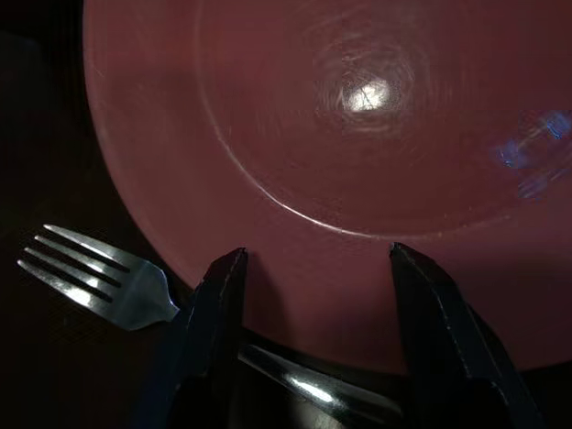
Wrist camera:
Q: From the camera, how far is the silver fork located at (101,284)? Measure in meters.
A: 0.141 meters from the camera.
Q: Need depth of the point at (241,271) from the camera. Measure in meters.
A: I'd estimate 0.100 meters.
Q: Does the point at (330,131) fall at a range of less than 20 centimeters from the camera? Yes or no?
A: yes
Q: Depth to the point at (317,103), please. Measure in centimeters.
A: About 12.6 centimeters from the camera.
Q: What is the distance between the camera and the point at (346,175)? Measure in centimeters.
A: 12.2 centimeters.
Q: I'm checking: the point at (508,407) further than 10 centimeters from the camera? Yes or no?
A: no
